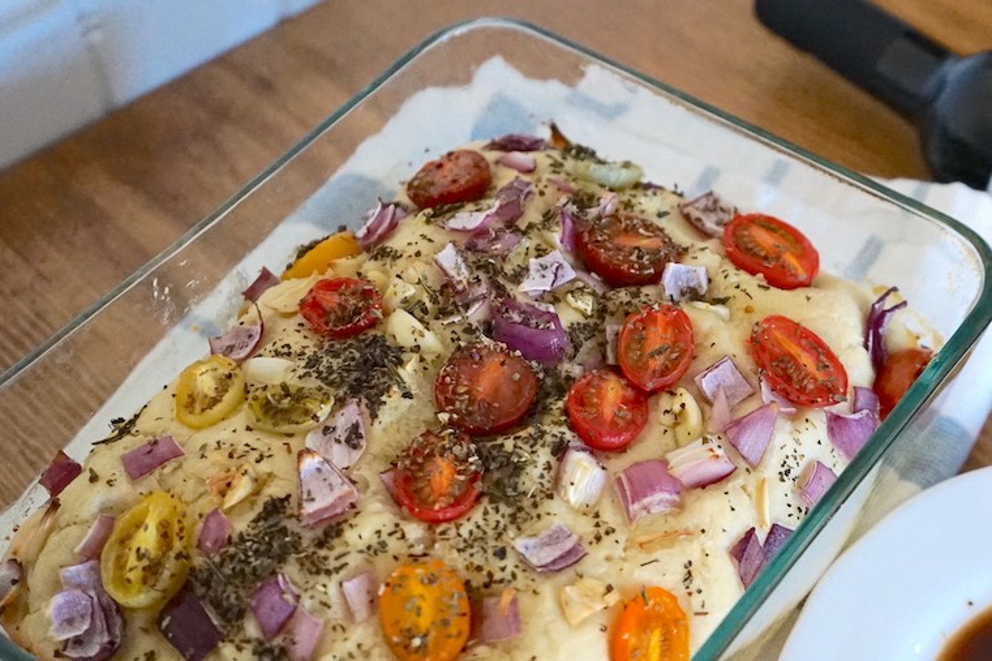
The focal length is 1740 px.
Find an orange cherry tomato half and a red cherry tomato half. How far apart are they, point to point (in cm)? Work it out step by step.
Orange cherry tomato half: at (648, 640), depth ≈ 39.6 cm
Red cherry tomato half: at (625, 248), depth ≈ 45.5 cm
Offset in the image plane ≈ 9.6 cm
Depth offset = 45.5 - 39.6 = 5.9 cm
Total distance = √(offset in the image plane² + depth offset²) = √(9.6² + 5.9²) = 11.3 cm
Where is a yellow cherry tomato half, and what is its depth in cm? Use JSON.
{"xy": [146, 553], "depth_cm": 39.3}
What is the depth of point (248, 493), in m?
0.40
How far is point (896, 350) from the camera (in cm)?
46.6
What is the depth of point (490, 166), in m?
0.48
